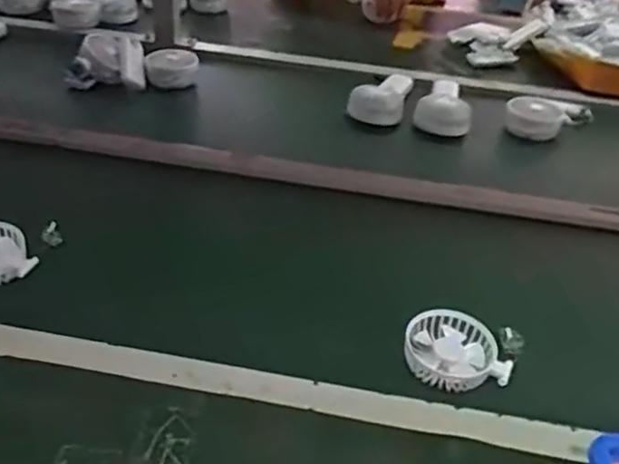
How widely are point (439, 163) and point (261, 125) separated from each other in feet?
0.985

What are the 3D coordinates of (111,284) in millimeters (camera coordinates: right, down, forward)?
(-283, 74, 963)

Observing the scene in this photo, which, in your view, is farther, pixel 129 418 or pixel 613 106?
pixel 613 106

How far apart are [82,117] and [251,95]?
30.0 cm

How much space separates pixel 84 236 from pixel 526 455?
26.23 inches

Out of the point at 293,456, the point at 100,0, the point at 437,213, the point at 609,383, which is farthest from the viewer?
the point at 100,0

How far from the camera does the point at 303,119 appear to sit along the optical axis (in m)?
1.152

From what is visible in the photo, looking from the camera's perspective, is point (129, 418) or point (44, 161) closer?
point (129, 418)

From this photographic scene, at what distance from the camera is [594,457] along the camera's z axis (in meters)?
0.542

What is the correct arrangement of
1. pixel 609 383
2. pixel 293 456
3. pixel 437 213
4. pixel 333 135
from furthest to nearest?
pixel 333 135 > pixel 437 213 > pixel 609 383 > pixel 293 456

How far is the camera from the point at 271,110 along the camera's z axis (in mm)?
1163

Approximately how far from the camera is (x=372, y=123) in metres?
1.083

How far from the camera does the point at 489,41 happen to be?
1.360 metres

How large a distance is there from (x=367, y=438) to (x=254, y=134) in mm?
660

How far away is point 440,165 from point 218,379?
0.594m

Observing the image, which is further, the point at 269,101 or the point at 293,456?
the point at 269,101

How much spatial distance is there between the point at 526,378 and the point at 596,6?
3.272 feet

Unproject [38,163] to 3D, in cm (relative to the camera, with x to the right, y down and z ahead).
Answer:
(-39.9, -10.1, 99.1)

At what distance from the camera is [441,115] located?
105.4 centimetres

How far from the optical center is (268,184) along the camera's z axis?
0.940 meters

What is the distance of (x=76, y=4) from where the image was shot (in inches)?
51.05

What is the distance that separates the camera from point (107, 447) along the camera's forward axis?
570 mm

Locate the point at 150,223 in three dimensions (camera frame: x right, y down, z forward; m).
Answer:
(-0.225, -0.012, 0.960)
